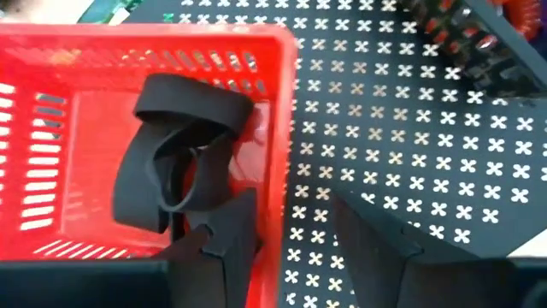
### How far left or right should I steer the arm to line up with the red basket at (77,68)?
It comes to 0.105 meters to the left.

### Give the along-axis distance from the fingertip plane to the red basket.
Roughly 0.044 meters.

